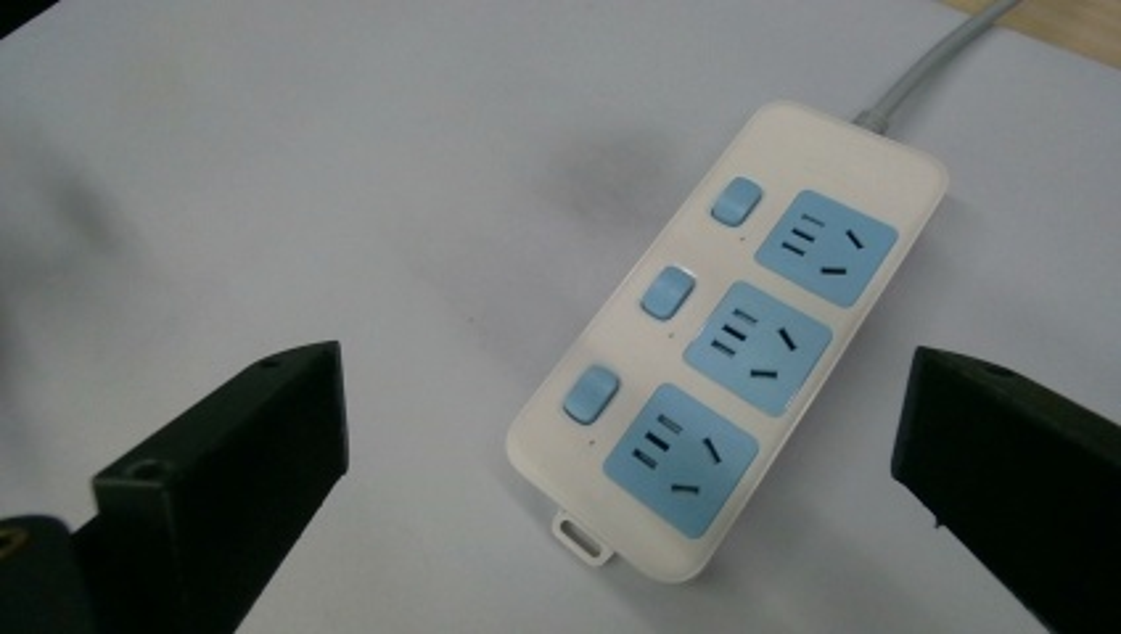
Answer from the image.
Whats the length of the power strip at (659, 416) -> approximately 17.5 cm
